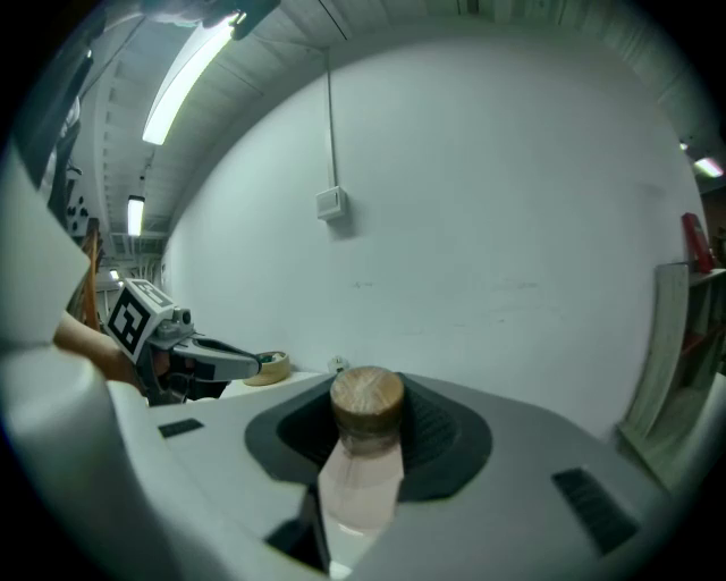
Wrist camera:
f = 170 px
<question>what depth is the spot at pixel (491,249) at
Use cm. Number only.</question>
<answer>36.3</answer>
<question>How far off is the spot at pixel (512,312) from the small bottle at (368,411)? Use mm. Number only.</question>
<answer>464</answer>
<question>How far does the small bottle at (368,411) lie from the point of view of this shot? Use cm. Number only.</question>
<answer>7.0</answer>
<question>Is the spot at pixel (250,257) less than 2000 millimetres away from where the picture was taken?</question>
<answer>yes</answer>
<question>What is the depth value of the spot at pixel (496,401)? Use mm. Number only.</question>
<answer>332</answer>
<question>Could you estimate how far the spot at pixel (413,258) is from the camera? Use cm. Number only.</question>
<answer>44.5</answer>
